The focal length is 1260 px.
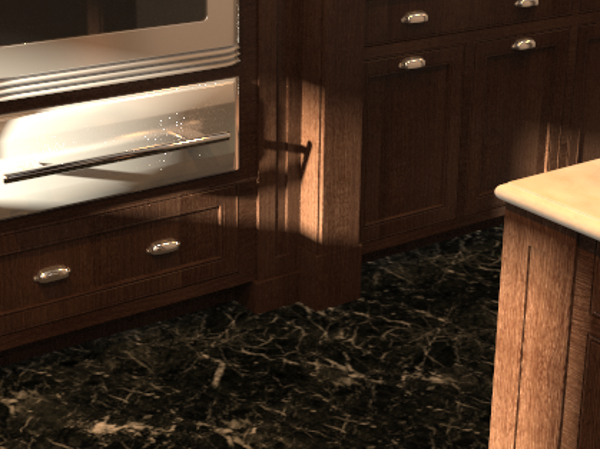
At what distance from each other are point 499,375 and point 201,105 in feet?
4.70

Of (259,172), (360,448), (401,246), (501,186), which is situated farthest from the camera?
(401,246)

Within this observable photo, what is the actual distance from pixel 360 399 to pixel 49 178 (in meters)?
0.94

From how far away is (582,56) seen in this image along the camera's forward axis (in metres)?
4.08

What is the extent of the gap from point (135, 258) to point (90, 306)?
6.6 inches

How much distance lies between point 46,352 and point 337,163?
3.03 ft

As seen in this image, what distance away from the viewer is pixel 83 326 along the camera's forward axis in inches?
130

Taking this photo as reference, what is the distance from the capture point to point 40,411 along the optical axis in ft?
10.2

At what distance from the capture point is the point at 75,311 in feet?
10.8

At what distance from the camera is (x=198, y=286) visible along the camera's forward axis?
11.4 feet

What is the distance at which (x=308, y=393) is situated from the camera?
3.20m

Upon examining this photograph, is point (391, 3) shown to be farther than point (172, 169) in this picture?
Yes

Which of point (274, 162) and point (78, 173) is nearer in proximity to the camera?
point (78, 173)

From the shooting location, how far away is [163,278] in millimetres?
3408

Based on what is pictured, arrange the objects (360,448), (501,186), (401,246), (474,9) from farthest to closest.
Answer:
(401,246), (474,9), (360,448), (501,186)

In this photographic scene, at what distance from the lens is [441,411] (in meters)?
3.12

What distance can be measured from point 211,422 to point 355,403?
0.36 metres

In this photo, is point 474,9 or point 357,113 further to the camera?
point 474,9

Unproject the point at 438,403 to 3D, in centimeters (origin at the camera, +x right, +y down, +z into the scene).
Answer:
(35, 44, 315)

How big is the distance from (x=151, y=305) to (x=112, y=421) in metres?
0.43

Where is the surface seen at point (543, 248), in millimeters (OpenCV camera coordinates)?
(376, 36, 1942)

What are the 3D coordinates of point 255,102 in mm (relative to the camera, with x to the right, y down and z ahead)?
(-119, -331, 3404)

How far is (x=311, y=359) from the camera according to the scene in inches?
132
